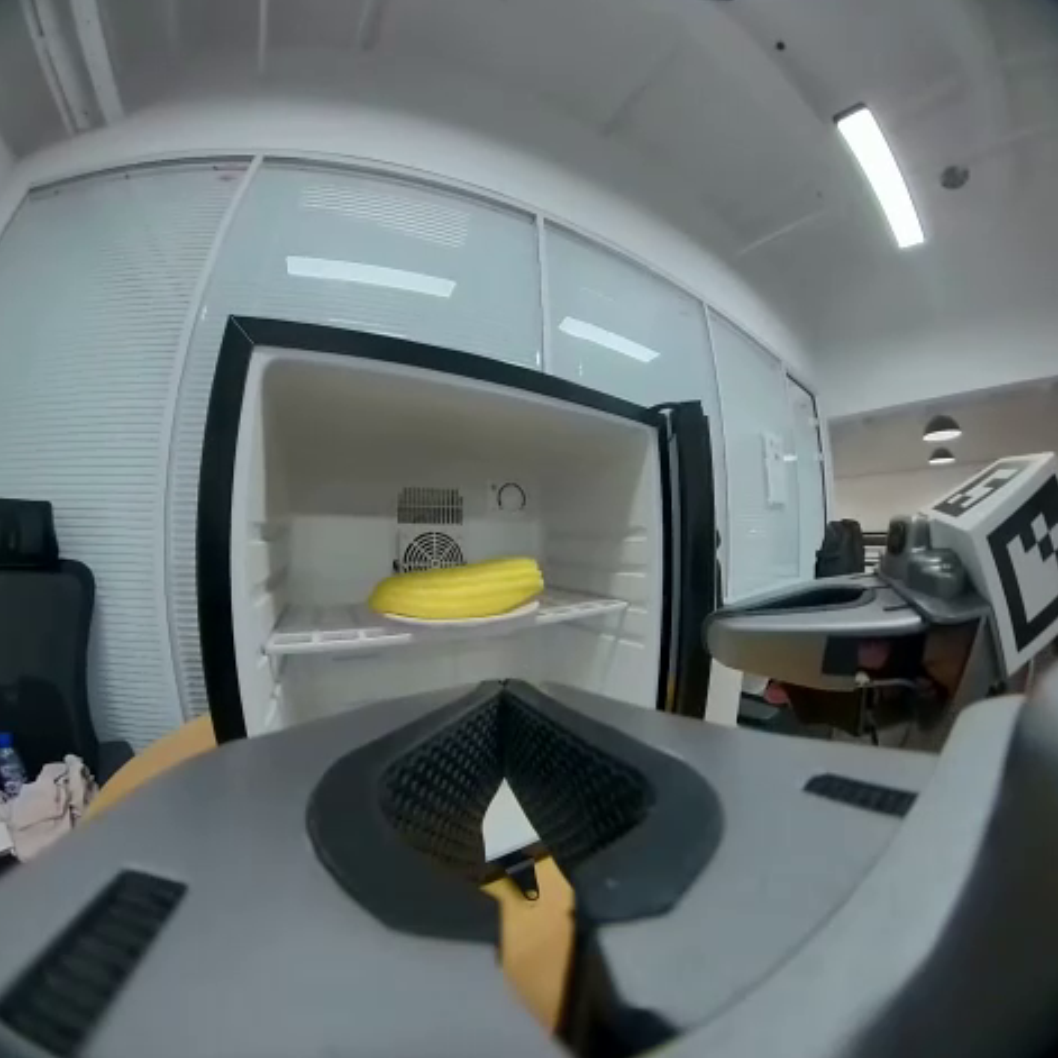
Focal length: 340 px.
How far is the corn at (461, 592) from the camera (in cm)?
29.7
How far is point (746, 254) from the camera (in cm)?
202.7
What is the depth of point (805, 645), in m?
0.113
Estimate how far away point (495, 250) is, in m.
1.022
